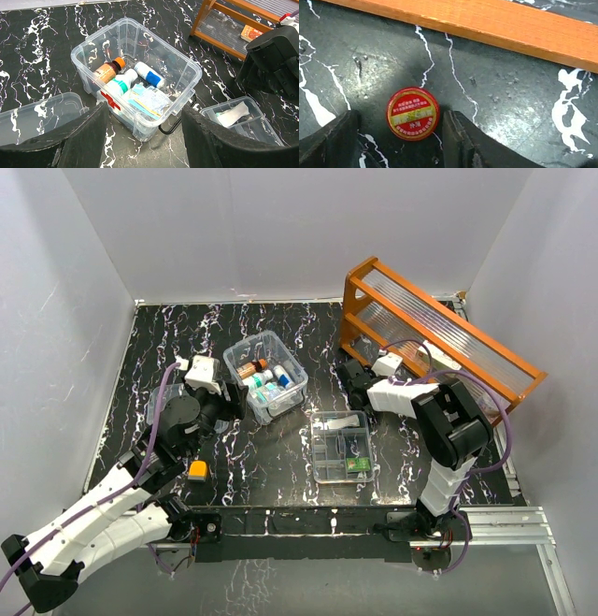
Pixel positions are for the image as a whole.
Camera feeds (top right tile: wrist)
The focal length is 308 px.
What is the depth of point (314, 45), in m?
0.153
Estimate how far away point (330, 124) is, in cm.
12.0
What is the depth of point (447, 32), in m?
0.140
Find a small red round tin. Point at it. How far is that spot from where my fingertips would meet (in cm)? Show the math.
Where the fingertips would meet: pixel (399, 116), depth ≈ 14.9 cm
Small red round tin: pixel (412, 113), depth ≈ 14.7 cm
Forward = object depth − fingertip depth = 14.7 − 14.9 = -0.2 cm
Right of the fingertips ≈ 0.7 cm
Down from the fingertips ≈ -0.2 cm
Straight-line distance = √(forward² + right² + down²) = √((-0.2)² + 0.7² + (-0.2)²) = 0.8 cm
